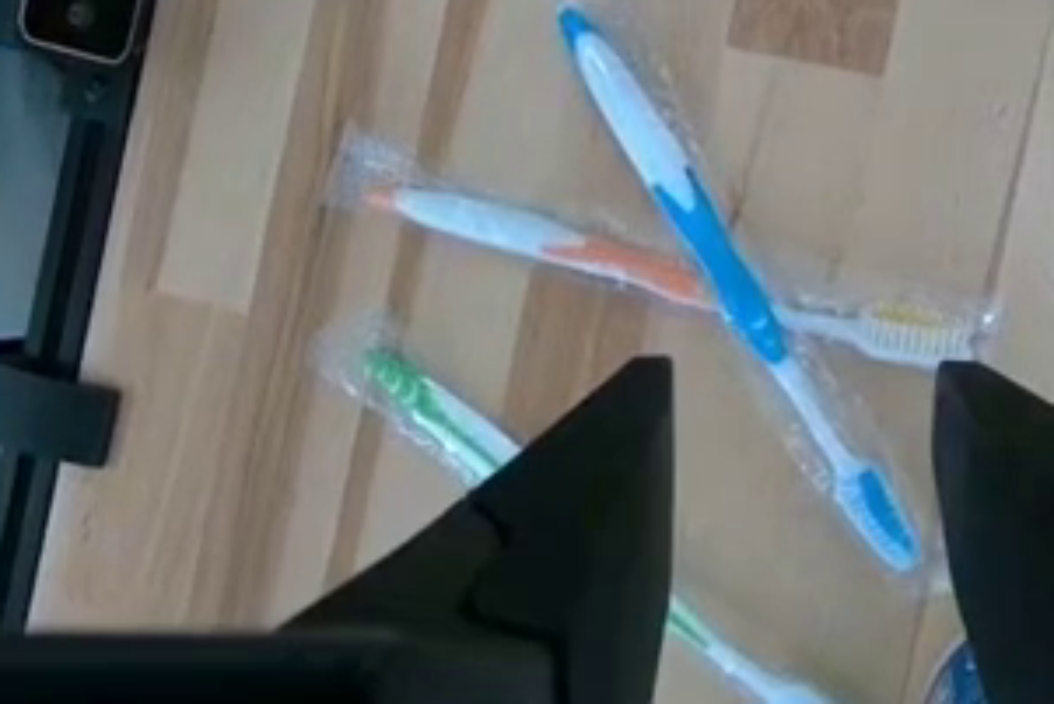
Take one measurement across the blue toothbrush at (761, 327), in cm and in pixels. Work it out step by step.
Real size ~ 19.1 cm
Endpoints: (566, 8), (909, 569)
Size in the image = sqrt((909 - 566)**2 + (569 - 8)**2) = 658 px
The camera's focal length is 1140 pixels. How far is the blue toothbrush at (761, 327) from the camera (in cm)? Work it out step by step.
Distance = focal length * real size / size in the image = 1140 * 19.1 / 658 = 33.1 cm
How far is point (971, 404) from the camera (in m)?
0.094
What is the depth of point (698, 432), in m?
0.333
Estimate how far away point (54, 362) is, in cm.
36.7
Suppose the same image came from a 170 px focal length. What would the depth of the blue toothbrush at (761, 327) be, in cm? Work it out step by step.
Distance = focal length * real size / size in the image = 170 * 19.1 / 658 = 4.9 cm
